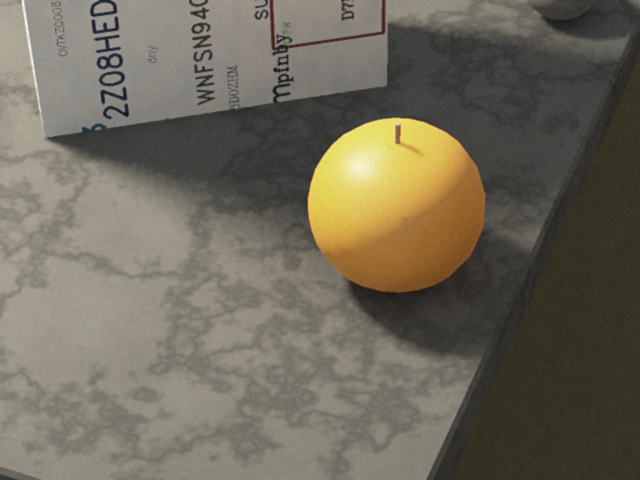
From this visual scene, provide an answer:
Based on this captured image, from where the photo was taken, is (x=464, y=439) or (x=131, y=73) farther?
(x=131, y=73)

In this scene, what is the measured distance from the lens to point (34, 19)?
0.812 m

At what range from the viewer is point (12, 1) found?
941 millimetres

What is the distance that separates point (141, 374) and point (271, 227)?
102 millimetres

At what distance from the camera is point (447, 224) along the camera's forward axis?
73.6 centimetres

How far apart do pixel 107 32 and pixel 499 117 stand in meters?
0.189

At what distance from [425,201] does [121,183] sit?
168 mm

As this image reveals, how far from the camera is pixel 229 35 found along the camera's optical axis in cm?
84.1

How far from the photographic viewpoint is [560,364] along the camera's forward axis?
68.07 inches

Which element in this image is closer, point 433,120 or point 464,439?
point 464,439

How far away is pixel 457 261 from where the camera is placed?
75.2cm

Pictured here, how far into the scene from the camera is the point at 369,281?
0.751 metres

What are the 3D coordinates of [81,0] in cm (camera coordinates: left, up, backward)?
(10.6, 10.7, -81.1)

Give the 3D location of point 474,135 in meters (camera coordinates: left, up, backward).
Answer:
(-0.072, 0.049, -0.854)

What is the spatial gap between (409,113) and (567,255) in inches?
39.29

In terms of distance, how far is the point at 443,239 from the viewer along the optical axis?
2.419 feet

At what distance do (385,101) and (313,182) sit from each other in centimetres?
12.8

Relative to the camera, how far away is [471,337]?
0.757 metres

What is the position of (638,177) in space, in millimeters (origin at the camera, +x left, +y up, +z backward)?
(-337, 66, -1927)

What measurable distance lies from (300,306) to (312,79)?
5.63 inches
